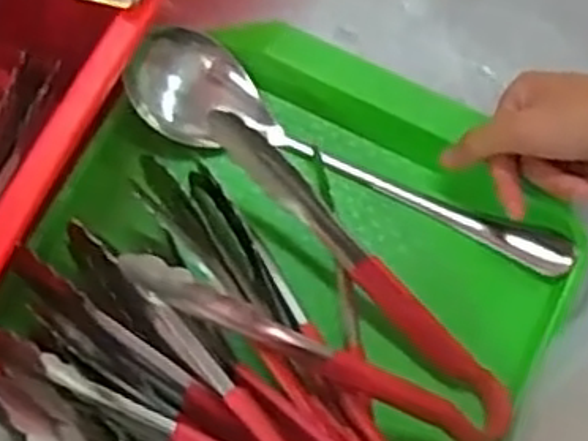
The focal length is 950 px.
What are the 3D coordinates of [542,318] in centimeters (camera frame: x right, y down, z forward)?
(14.6, 5.7, 56.8)

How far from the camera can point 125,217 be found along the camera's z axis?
0.576 metres

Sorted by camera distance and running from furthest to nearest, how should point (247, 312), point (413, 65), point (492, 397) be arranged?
point (413, 65) → point (492, 397) → point (247, 312)

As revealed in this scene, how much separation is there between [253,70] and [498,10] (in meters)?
0.176

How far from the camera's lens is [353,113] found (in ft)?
1.926

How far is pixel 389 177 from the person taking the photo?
0.594 meters

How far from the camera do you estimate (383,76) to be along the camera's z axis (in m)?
0.582

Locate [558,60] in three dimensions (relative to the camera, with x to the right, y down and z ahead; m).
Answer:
(0.175, -0.106, 0.630)

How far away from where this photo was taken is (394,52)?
24.54 inches

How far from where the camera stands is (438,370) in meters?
0.549

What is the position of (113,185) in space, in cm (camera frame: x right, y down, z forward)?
(-11.0, -2.1, 57.2)

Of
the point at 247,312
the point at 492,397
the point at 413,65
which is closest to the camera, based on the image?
the point at 247,312

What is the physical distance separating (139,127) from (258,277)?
0.400 feet

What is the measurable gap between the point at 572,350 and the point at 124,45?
0.926 ft

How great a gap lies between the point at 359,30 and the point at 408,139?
0.092m

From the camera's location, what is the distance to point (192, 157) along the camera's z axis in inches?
22.72

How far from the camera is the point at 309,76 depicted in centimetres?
58.4

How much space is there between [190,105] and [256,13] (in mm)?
98

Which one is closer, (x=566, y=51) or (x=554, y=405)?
(x=554, y=405)

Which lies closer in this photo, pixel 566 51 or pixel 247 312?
pixel 247 312

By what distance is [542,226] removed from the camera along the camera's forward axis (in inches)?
23.01

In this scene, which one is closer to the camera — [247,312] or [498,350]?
[247,312]

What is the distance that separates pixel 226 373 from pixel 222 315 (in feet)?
0.103
